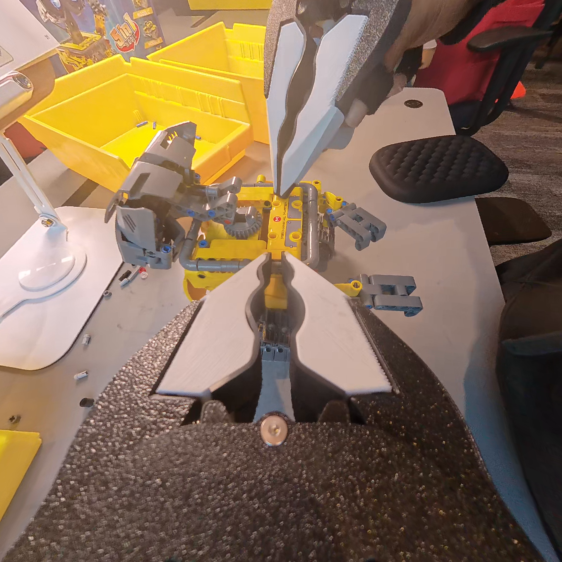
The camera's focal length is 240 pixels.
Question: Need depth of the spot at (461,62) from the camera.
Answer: The camera is 73.1 centimeters from the spot at (461,62).

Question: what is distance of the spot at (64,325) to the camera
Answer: The depth is 25.9 centimeters.

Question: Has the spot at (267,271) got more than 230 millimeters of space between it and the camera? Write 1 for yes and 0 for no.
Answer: 0

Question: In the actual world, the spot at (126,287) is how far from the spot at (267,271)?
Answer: Approximately 24.2 centimeters.

